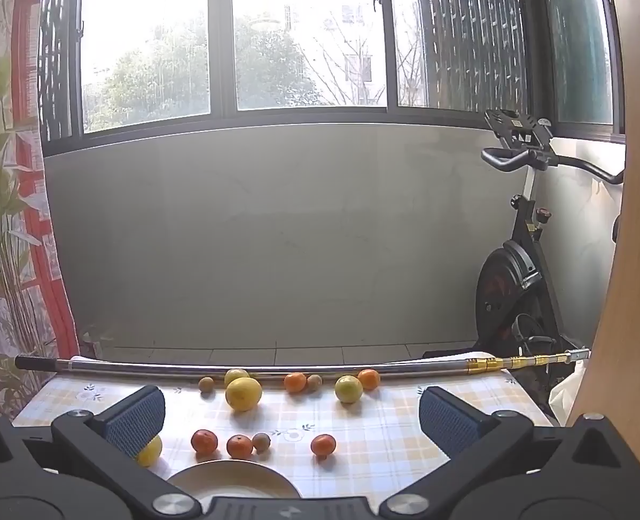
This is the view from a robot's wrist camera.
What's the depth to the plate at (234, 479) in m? Depth: 0.46 m.
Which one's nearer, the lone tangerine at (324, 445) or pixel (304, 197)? The nearer one is the lone tangerine at (324, 445).
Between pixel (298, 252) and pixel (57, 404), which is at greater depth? Pixel (298, 252) is deeper.
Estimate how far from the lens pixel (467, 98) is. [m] Roughly 1.70 m.
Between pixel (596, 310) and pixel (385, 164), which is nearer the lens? I'd say pixel (596, 310).
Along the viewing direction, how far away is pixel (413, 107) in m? About 1.65 m from the camera.
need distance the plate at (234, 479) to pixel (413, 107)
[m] roughly 1.62 m
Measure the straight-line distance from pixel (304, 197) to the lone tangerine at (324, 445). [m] Looks like 1.22 m.
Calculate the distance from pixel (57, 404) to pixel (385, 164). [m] I'd say 1.41 m.
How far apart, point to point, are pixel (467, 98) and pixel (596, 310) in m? About 1.11 m, straight-line.
